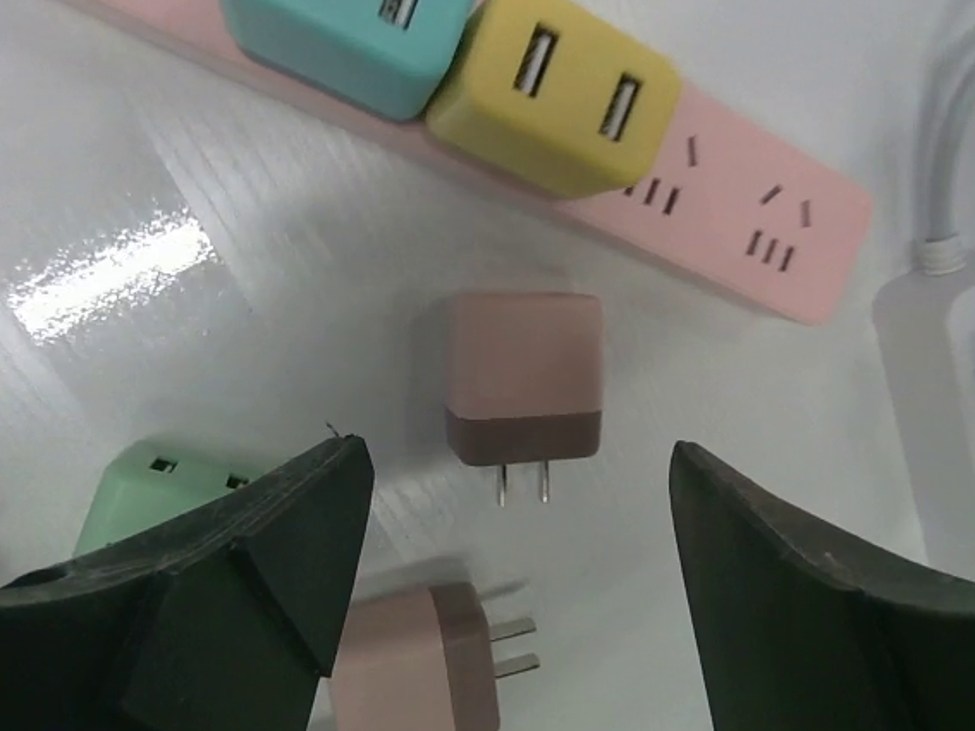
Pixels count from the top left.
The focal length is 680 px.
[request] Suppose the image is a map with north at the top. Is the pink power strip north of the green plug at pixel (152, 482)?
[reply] yes
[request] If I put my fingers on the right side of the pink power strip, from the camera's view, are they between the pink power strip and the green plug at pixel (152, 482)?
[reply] no
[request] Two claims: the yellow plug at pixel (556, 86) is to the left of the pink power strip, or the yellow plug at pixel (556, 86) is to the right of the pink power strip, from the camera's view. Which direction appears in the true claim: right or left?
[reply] left
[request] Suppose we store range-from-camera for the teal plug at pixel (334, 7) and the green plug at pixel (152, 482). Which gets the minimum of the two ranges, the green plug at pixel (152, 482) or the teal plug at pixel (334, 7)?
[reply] the teal plug
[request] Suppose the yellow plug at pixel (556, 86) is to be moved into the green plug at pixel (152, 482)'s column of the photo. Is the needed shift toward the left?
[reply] yes
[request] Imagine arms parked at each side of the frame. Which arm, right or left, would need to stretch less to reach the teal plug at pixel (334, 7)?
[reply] left
